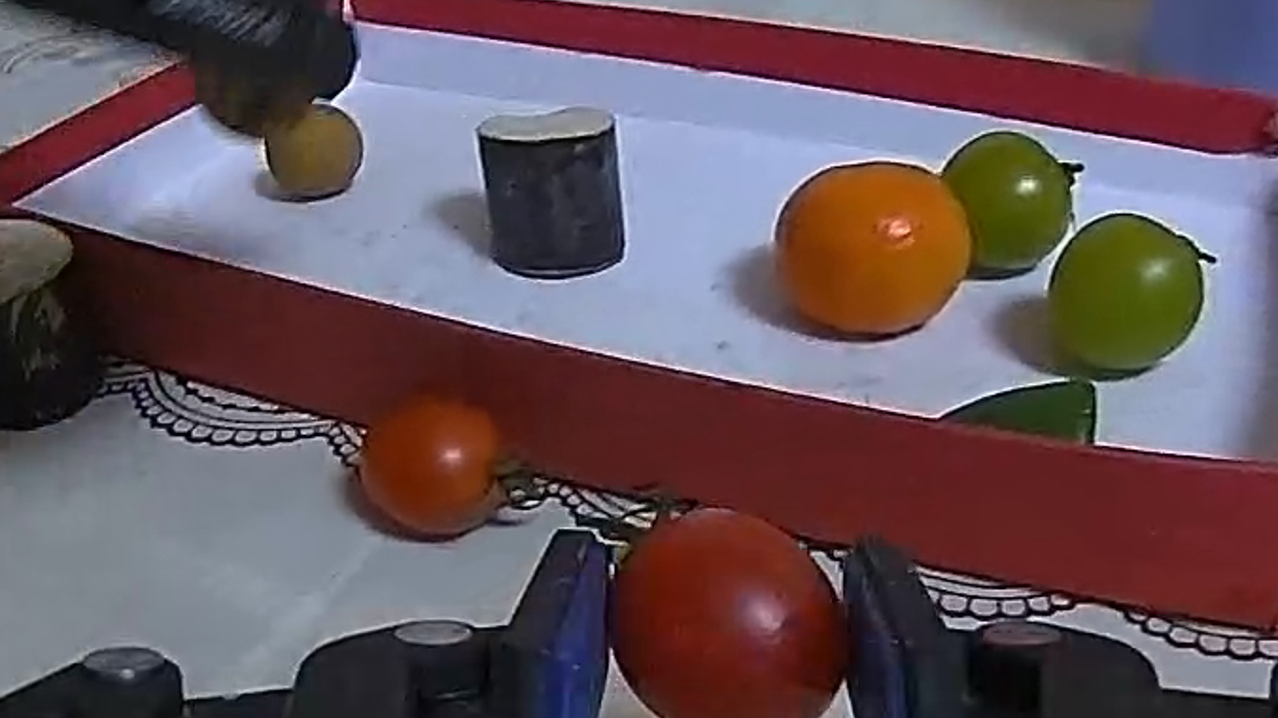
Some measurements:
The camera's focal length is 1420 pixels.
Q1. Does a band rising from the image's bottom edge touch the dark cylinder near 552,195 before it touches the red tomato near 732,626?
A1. No

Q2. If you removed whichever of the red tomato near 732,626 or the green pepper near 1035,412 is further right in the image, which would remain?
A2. The red tomato

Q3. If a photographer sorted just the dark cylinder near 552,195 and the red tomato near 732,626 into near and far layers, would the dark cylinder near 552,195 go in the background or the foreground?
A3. The background

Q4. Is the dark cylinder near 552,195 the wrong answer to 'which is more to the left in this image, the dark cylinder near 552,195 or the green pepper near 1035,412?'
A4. No

